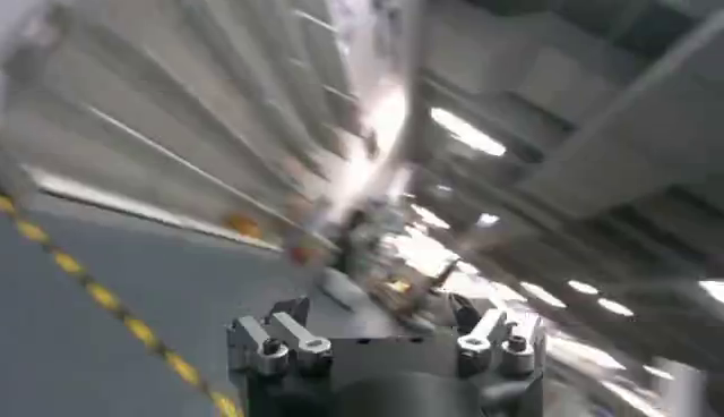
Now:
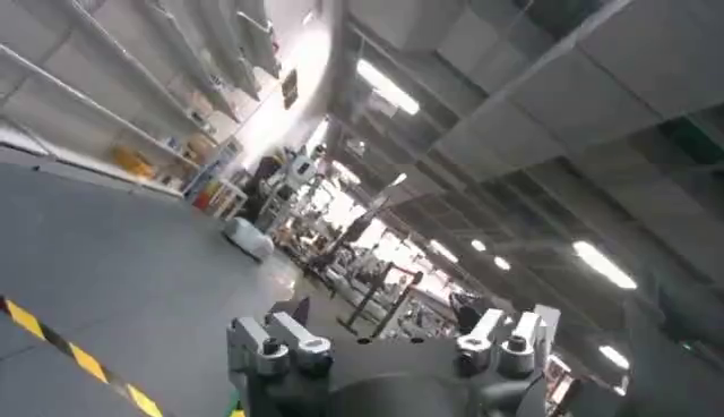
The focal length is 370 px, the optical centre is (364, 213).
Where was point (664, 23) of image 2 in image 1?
out of view
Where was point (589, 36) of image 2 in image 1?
[691, 57]
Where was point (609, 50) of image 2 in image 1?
[719, 67]
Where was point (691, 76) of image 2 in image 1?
out of view
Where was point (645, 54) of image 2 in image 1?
out of view
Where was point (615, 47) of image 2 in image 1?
out of view
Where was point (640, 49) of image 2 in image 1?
out of view
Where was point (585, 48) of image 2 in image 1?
[687, 69]
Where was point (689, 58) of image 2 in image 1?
out of view
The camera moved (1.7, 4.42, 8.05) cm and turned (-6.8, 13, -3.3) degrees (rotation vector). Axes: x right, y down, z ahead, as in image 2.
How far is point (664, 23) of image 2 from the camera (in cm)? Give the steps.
In image 1: out of view, so can't triangulate
Depth ≈ 215.6 cm
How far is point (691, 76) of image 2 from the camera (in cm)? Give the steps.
In image 1: out of view, so can't triangulate
Depth ≈ 229.1 cm
